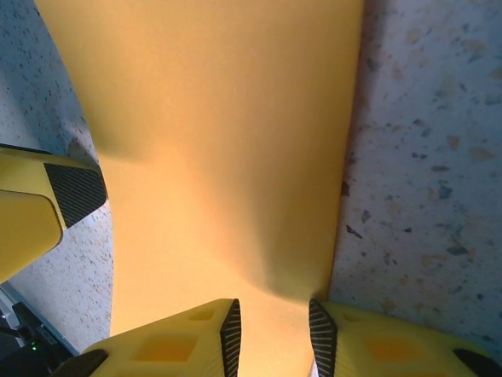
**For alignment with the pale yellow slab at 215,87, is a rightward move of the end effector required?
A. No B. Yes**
A.

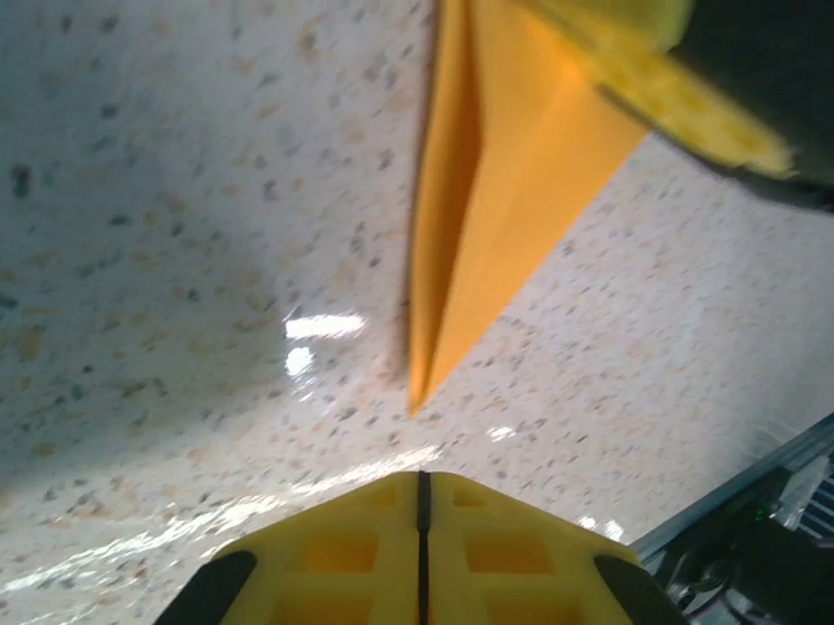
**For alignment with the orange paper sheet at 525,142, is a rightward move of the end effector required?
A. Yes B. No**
A.

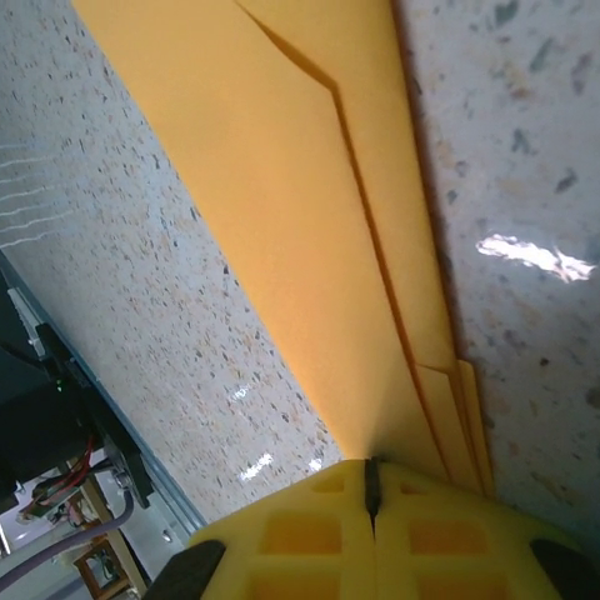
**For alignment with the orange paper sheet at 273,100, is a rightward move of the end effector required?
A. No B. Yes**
A.

